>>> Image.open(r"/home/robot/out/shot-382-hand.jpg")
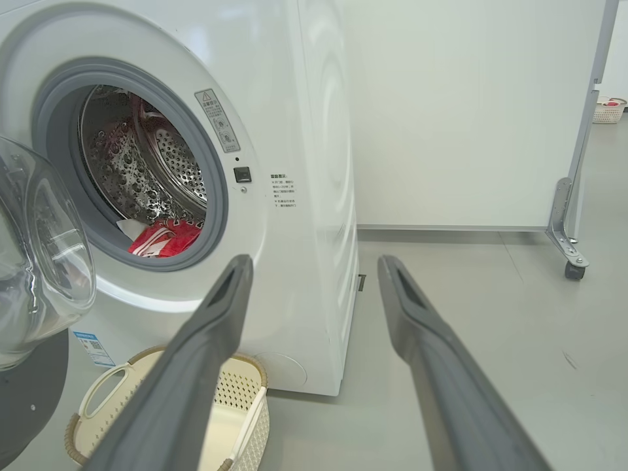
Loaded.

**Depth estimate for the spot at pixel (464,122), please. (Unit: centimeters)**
77.0 centimeters.

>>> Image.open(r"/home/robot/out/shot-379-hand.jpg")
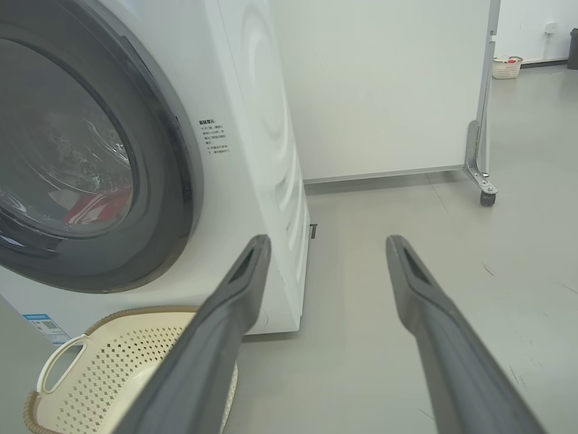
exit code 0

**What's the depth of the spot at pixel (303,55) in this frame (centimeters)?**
76.9 centimeters.

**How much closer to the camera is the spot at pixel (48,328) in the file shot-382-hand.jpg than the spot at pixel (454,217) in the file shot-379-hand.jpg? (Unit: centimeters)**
36.7 centimeters.

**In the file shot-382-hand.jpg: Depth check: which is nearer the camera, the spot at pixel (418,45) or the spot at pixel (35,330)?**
The spot at pixel (35,330).

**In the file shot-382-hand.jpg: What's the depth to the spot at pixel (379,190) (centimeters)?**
88.6 centimeters.

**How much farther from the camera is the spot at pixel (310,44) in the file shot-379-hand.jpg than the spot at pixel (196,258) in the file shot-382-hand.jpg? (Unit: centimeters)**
27.3 centimeters.

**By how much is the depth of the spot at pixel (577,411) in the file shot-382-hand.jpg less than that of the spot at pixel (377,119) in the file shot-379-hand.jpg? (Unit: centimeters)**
39.5 centimeters.

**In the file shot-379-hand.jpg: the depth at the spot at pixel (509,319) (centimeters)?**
42.0 centimeters.

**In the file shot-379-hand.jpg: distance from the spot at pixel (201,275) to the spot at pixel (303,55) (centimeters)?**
60.8 centimeters.

